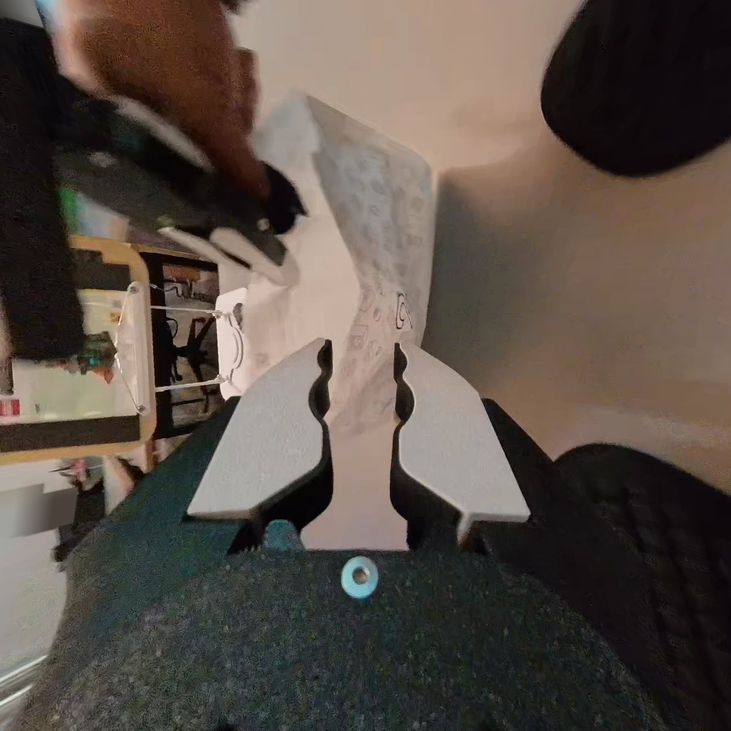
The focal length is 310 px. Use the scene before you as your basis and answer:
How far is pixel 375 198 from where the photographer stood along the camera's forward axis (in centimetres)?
19.2

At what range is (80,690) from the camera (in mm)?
38

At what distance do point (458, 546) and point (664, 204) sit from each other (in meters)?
0.25

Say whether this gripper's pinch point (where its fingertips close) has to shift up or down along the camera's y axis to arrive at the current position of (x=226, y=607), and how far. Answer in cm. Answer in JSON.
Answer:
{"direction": "down", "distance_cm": 4.5}

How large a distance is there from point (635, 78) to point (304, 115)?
19.8cm

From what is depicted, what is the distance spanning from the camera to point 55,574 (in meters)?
3.37

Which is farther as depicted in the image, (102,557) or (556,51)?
(556,51)

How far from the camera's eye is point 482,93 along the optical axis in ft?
0.86

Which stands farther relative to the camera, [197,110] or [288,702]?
[197,110]

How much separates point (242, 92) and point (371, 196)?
0.08 metres

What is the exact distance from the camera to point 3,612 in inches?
122.67

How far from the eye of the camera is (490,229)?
0.872ft

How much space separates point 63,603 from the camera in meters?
3.46

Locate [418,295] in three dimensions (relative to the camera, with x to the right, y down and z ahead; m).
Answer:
(0.040, -0.053, 0.230)

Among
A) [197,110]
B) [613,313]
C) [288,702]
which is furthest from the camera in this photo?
[613,313]

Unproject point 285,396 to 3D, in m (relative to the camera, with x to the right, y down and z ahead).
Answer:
(-0.024, 0.009, 0.093)

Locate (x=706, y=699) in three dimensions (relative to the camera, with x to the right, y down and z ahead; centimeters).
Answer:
(20.1, 19.6, 18.1)

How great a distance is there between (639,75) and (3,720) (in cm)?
617.5

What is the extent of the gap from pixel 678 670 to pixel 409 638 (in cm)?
27.9

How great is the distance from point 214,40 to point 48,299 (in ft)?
0.41

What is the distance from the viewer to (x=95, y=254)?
1.525ft

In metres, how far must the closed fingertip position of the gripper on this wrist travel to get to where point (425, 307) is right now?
0.12

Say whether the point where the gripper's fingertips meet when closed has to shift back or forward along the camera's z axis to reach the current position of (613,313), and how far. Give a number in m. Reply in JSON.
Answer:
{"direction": "forward", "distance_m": 0.070}

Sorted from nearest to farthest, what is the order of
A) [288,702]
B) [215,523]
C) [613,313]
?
1. [288,702]
2. [215,523]
3. [613,313]

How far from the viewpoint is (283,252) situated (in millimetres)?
190

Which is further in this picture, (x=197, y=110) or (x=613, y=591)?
(x=197, y=110)

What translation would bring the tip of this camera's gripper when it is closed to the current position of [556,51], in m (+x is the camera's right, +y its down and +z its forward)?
(0.134, -0.210, 0.071)
